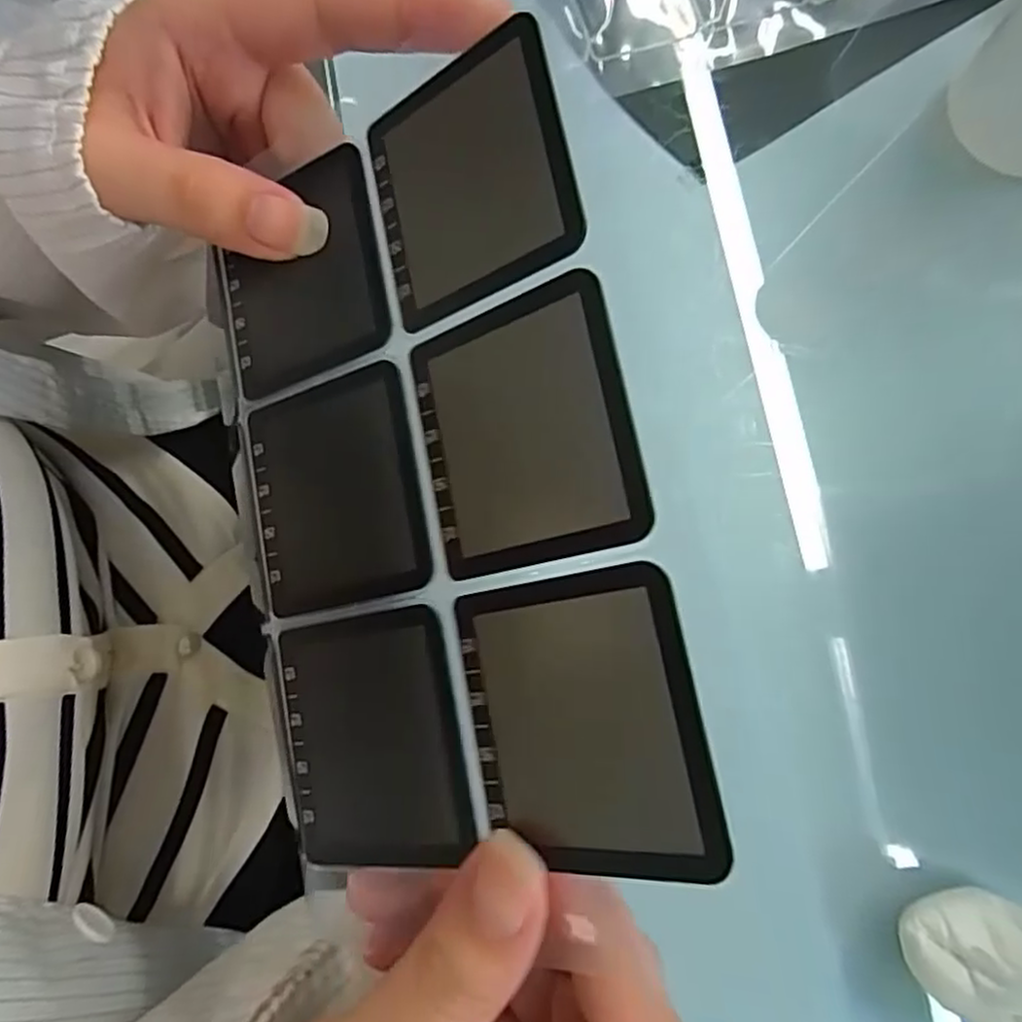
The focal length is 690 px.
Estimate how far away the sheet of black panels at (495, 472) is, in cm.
15.9
